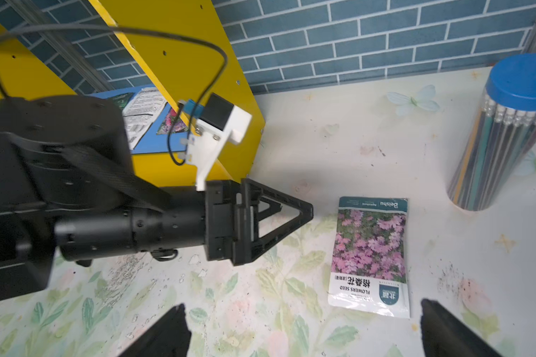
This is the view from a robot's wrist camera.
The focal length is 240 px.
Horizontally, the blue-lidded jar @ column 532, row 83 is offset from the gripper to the right.
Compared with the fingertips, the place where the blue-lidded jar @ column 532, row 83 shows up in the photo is higher.
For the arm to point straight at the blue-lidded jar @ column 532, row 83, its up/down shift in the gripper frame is 2.3in up.
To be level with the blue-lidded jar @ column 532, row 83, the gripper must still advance 7.4in.
